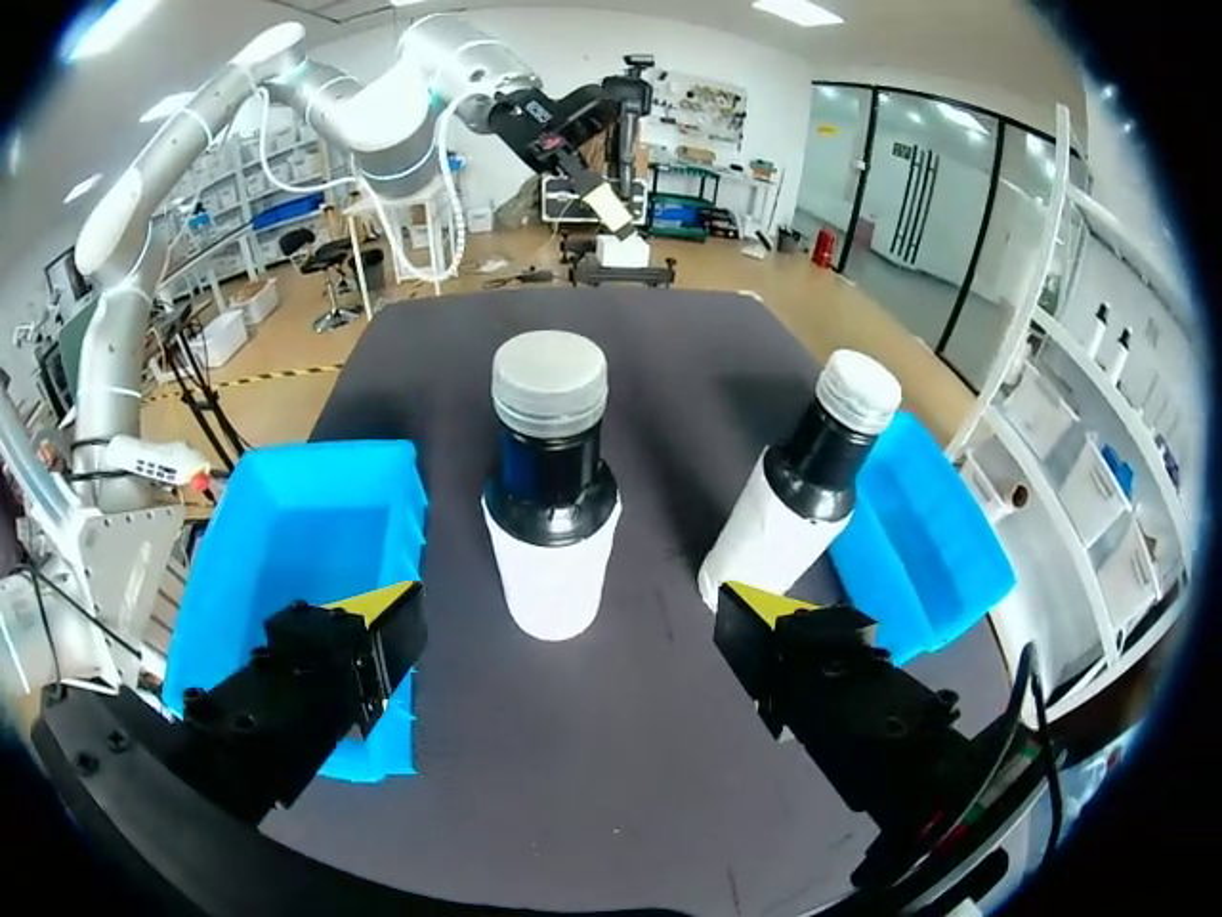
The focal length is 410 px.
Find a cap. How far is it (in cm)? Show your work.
Location: (548, 373)
Edges: (493, 384), (608, 384)
Size in the image = 608 − 493 = 115 px
Actual size ≈ 3.8 cm
Distance from the camera = focal length × actual size ÷ size in the image = 410 × 3.8 ÷ 115 = 13.5 cm
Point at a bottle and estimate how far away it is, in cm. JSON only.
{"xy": [799, 495], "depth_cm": 18.0}
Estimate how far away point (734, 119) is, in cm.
301.2
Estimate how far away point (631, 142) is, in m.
1.836
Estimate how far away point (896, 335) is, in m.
2.485
